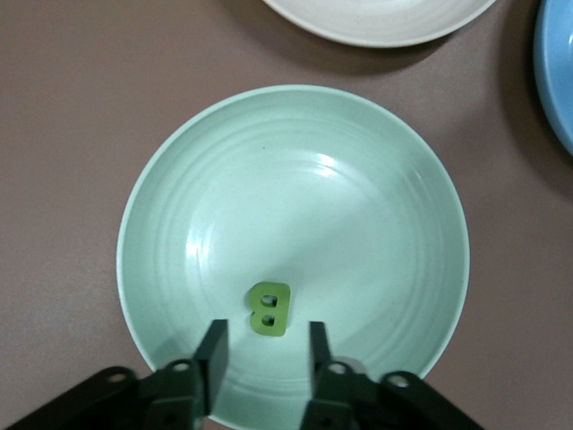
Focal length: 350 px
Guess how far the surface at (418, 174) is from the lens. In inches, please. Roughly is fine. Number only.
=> 8
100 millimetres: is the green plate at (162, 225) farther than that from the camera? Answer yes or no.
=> yes
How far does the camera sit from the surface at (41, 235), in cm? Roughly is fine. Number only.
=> 21
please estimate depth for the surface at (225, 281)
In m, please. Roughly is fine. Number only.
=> 0.21
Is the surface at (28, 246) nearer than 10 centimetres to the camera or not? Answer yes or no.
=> no
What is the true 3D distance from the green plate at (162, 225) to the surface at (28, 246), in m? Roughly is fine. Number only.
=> 0.08
